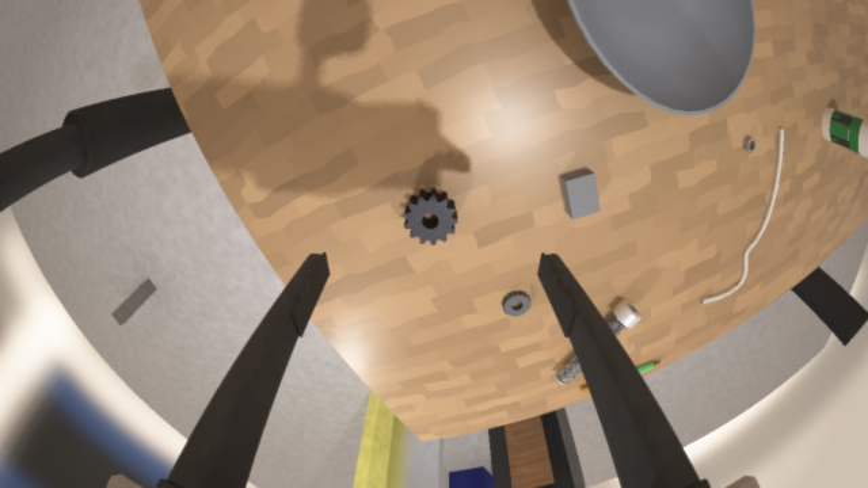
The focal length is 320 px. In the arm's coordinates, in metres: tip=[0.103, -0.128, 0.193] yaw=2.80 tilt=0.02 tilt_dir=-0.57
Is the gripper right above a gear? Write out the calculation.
Gear: pixel (430, 225)
Spot straight below the gripper: (436, 178)
Error right in the image: about -0.005 m
Error up in the image: about -0.036 m
Image right, in the arm's axes = (cos(yaw), sin(yaw)) = (cos(2.80), sin(2.80)) = (-0.942, 0.335)
Image up, in the arm's axes = (-sin(yaw), cos(yaw)) = (-0.335, -0.942)
Move = error right * image right + error up * image up = -0.005 * (-0.942, 0.335) + (-0.036) * (-0.335, -0.942) = (0.017, 0.032) m
New position = tip + move = (0.103, -0.128) + (0.017, 0.032) = (0.120, -0.096) m
Length of the move = sqrt(0.017^2 + 0.032^2) = 0.036 m
Lined up (within 0.02 m)? 0.036 >= 0.02, so no
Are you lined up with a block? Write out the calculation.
Block: pixel (581, 193)
Spot straight below the gripper: (436, 178)
Error right in the image: about 0.116 m
Error up in the image: about -0.004 m
Image right, in the arm's axes = (cos(yaw), sin(yaw)) = (cos(2.80), sin(2.80)) = (-0.942, 0.335)
Image up, in the arm's axes = (-sin(yaw), cos(yaw)) = (-0.335, -0.942)
Move = error right * image right + error up * image up = 0.116 * (-0.942, 0.335) + (-0.004) * (-0.335, -0.942) = (-0.108, 0.043) m
New position = tip + move = (0.103, -0.128) + (-0.108, 0.043) = (-0.005, -0.085) m
Length of the move = sqrt((-0.108)^2 + 0.043^2) = 0.116 m
Lined up (within 0.02 m)? 0.116 >= 0.02, so no
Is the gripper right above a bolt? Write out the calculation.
Bolt: pixel (617, 324)
Spot straight below the gripper: (436, 178)
Error right in the image: about 0.193 m
Error up in the image: about -0.144 m
Image right, in the arm's axes = (cos(yaw), sin(yaw)) = (cos(2.80), sin(2.80)) = (-0.942, 0.335)
Image up, in the arm's axes = (-sin(yaw), cos(yaw)) = (-0.335, -0.942)
Move = error right * image right + error up * image up = 0.193 * (-0.942, 0.335) + (-0.144) * (-0.335, -0.942) = (-0.134, 0.200) m
New position = tip + move = (0.103, -0.128) + (-0.134, 0.200) = (-0.031, 0.072) m
Length of the move = sqrt((-0.134)^2 + 0.200^2) = 0.241 m
Lined up (within 0.02 m)? 0.241 >= 0.02, so no
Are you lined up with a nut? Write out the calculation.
Nut: pixel (749, 144)
Spot straight below the gripper: (436, 178)
Error right in the image: about 0.324 m
Error up in the image: about 0.066 m
Image right, in the arm's axes = (cos(yaw), sin(yaw)) = (cos(2.80), sin(2.80)) = (-0.942, 0.335)
Image up, in the arm's axes = (-sin(yaw), cos(yaw)) = (-0.335, -0.942)
Move = error right * image right + error up * image up = 0.324 * (-0.942, 0.335) + 0.066 * (-0.335, -0.942) = (-0.327, 0.046) m
New position = tip + move = (0.103, -0.128) + (-0.327, 0.046) = (-0.224, -0.082) m
Length of the move = sqrt((-0.327)^2 + 0.046^2) = 0.330 m
Lined up (within 0.02 m)? 0.330 >= 0.02, so no
